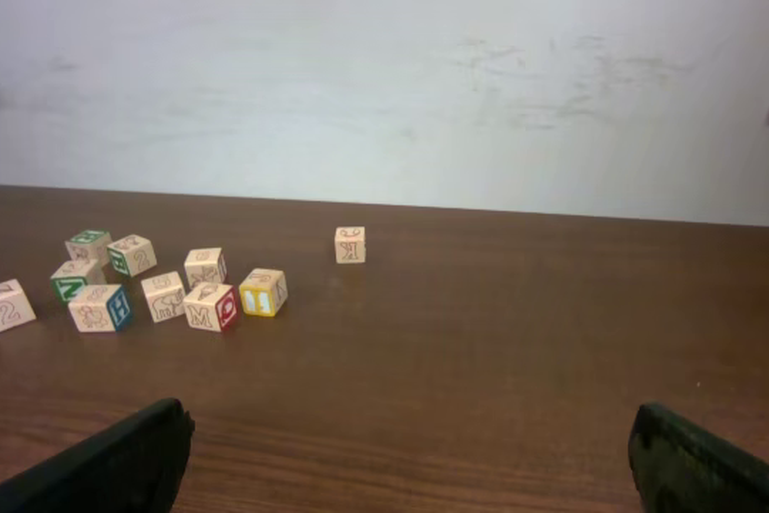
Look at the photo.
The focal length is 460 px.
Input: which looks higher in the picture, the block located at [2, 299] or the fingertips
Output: the block located at [2, 299]
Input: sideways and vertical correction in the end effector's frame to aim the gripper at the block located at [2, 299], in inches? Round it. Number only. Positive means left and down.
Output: (+14, +5)
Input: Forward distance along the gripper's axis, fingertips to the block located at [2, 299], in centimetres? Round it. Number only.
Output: 26
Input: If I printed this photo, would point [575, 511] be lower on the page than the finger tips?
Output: yes
